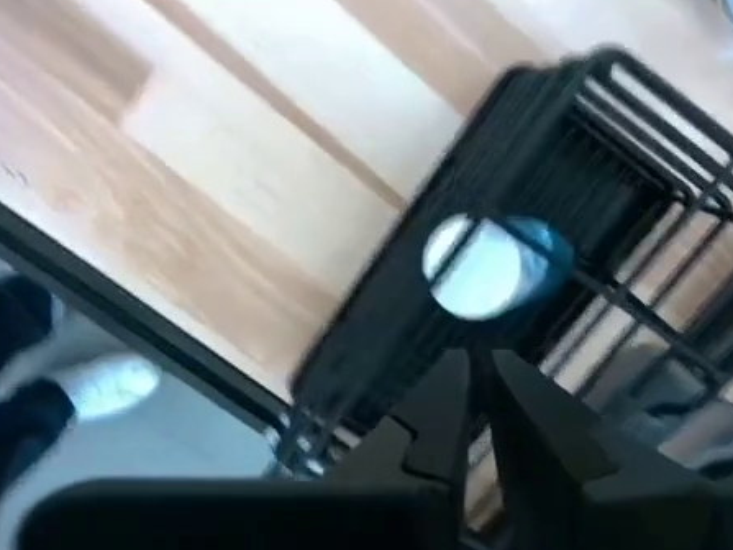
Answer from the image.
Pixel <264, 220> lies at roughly 21.8 cm from the camera.
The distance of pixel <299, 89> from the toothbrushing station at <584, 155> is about 10.9 cm.
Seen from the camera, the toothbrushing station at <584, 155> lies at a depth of 19.0 cm.
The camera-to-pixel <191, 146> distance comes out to 21.1 cm.
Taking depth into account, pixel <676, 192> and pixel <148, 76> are 20.0 cm apart.
